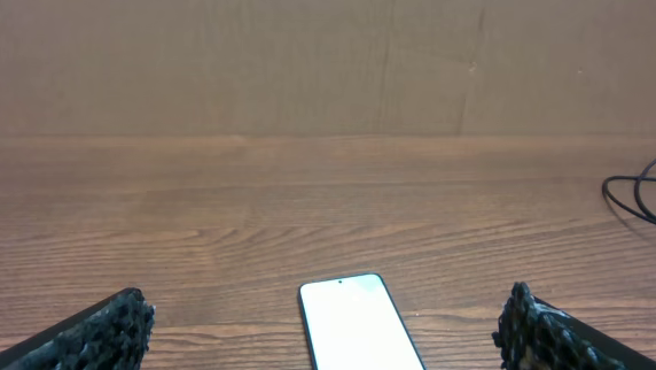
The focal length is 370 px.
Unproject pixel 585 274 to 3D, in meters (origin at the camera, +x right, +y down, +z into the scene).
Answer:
(0.251, 0.087, 0.360)

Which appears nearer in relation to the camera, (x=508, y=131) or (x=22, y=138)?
(x=22, y=138)

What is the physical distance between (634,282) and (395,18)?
0.44 metres

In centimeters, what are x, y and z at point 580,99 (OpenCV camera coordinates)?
(44.6, -15.1, 64.5)

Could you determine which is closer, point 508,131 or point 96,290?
point 96,290

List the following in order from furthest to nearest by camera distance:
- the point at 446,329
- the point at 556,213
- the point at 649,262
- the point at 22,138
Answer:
the point at 22,138, the point at 556,213, the point at 649,262, the point at 446,329

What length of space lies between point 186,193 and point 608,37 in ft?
2.29

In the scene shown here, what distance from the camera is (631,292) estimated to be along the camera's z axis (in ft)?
1.12

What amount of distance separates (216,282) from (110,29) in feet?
1.35

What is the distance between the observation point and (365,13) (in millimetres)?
544

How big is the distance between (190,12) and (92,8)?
13.0 cm

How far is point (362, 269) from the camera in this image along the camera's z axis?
35.5 centimetres

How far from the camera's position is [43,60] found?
0.53m

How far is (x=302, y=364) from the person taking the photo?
0.885 feet

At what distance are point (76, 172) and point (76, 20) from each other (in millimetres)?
213

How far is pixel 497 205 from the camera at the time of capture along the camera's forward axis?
0.46m

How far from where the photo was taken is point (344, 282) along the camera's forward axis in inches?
12.83

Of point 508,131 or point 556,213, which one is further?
point 508,131

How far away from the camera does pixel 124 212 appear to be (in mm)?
420

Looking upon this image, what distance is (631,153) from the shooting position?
0.61 m

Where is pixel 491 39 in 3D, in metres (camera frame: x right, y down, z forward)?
(0.259, -0.230, 0.581)

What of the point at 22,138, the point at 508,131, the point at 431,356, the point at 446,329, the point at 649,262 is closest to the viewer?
the point at 431,356

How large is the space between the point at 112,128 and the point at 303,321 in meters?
0.47
